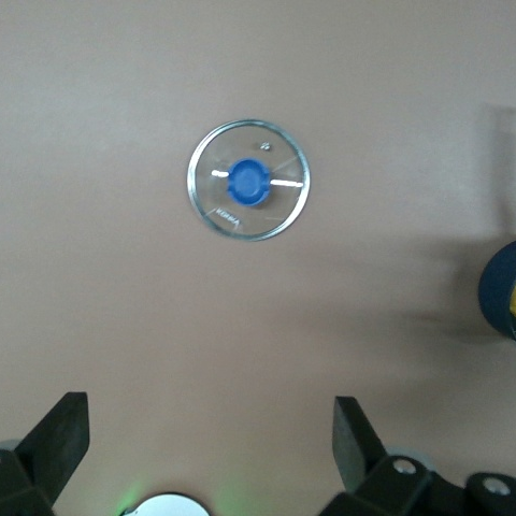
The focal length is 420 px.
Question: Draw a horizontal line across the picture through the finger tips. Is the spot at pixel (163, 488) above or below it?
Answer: below

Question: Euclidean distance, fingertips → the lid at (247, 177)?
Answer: 16.6 in

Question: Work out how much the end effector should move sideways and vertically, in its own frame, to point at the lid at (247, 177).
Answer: 0.9 in to the right; 5.5 in up

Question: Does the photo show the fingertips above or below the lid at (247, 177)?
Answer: below

